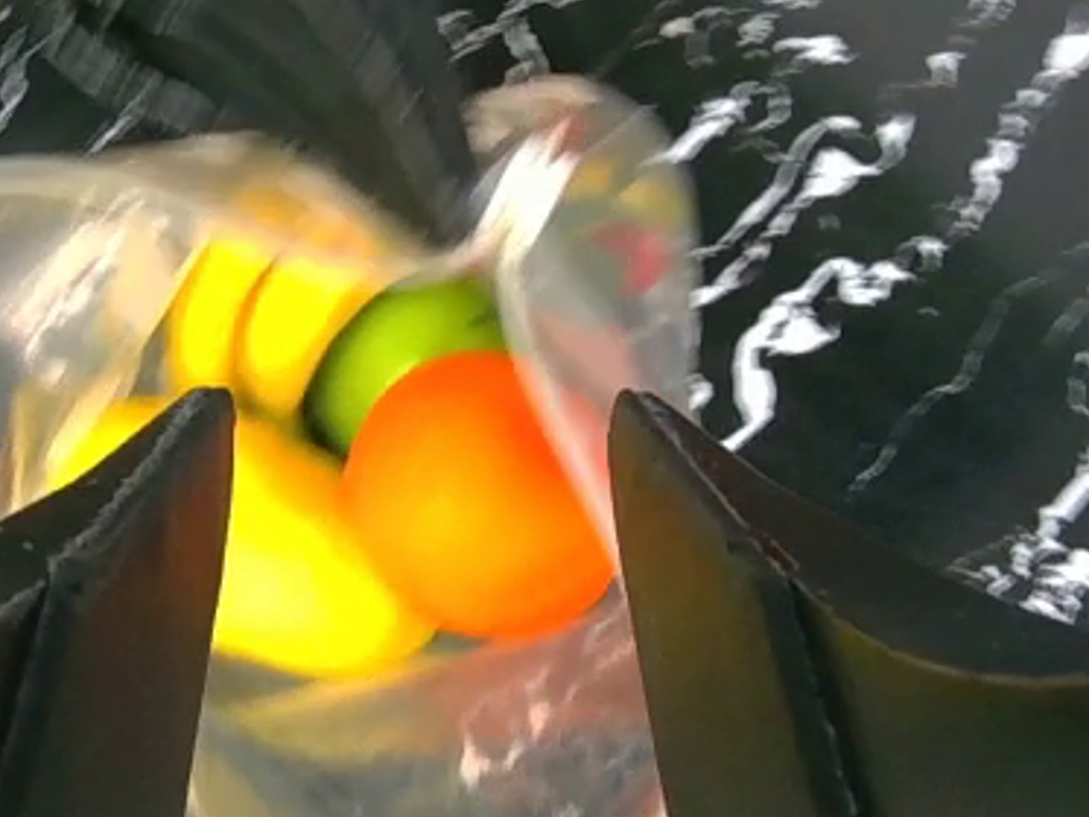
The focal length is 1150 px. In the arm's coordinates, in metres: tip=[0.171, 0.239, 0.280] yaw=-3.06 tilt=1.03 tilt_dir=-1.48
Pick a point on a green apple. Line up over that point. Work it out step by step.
Green apple: pixel (410, 328)
Spot straight below the gripper: (432, 435)
Gap right in the image ≈ -0.006 m
Gap up in the image ≈ 0.032 m
Image right, in the arm's axes = (cos(yaw), sin(yaw)) = (cos(-3.06), sin(-3.06)) = (-0.997, -0.082)
Image up, in the arm's axes = (-sin(yaw), cos(yaw)) = (0.082, -0.997)
Move = gap right · image right + gap up · image up = -0.006 · (-0.997, -0.082) + 0.032 · (0.082, -0.997) = (0.009, -0.031) m
New position = tip + move = (0.171, 0.239) + (0.009, -0.031) = (0.180, 0.208) m
Distance to move = √(0.009² + (-0.031)²) = 0.032 m
Already lined up (within 0.02 m)? 0.032 ≥ 0.02, so no
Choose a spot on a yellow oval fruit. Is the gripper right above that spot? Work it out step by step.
Yellow oval fruit: pixel (308, 608)
Spot straight below the gripper: (432, 435)
Gap right in the image ≈ -0.034 m
Gap up in the image ≈ -0.044 m
Image right, in the arm's axes = (cos(yaw), sin(yaw)) = (cos(-3.06), sin(-3.06)) = (-0.997, -0.082)
Image up, in the arm's axes = (-sin(yaw), cos(yaw)) = (0.082, -0.997)
Move = gap right · image right + gap up · image up = -0.034 · (-0.997, -0.082) + (-0.044) · (0.082, -0.997) = (0.030, 0.047) m
New position = tip + move = (0.171, 0.239) + (0.030, 0.047) = (0.201, 0.286) m
Distance to move = √(0.030² + 0.047²) = 0.056 m
Lined up (within 0.02 m)? 0.056 ≥ 0.02, so no
